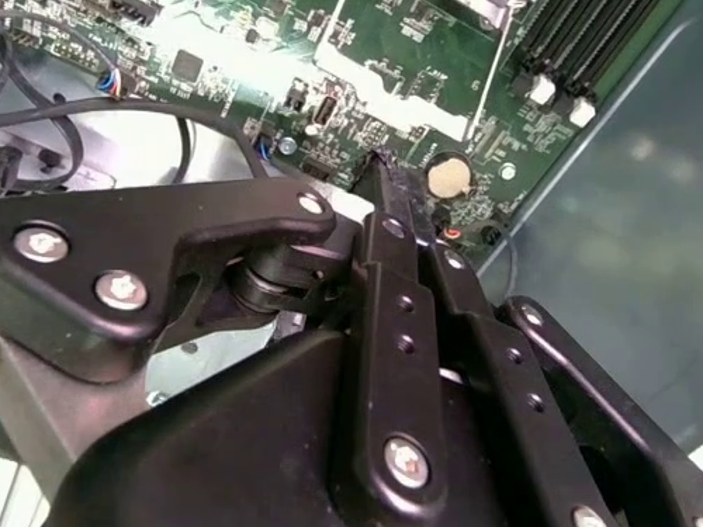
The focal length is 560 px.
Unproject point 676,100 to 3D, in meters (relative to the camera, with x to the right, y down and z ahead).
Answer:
(0.119, -0.060, 0.201)

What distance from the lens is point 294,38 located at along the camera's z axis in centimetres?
22.1

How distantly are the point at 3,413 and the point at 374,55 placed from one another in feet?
0.63

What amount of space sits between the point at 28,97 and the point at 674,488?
250 mm

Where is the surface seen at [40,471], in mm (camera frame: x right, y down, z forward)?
(-39, 26, 70)

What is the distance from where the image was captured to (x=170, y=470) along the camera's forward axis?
0.06 m

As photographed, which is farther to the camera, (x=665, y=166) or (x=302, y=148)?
(x=302, y=148)

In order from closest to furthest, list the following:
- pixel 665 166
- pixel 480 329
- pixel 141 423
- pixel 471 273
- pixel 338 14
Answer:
pixel 141 423 < pixel 480 329 < pixel 471 273 < pixel 665 166 < pixel 338 14

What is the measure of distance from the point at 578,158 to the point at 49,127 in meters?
0.24

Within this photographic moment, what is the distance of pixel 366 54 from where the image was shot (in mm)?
225

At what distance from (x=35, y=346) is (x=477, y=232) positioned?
23.2 cm

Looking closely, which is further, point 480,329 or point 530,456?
point 480,329

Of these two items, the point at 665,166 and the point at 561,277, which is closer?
the point at 665,166

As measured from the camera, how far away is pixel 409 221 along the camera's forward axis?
14.0cm

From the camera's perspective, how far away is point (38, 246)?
7.2 centimetres

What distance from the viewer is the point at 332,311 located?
11.6 centimetres

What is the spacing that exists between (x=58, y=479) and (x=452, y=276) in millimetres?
84

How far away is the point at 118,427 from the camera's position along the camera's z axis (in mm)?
64

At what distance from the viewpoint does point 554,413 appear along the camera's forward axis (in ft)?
0.29

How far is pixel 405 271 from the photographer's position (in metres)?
0.11

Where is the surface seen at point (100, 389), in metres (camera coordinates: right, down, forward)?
(-0.033, 0.016, 0.073)

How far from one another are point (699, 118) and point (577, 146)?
60 millimetres

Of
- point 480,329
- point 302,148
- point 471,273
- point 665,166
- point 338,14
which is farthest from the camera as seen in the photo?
point 302,148
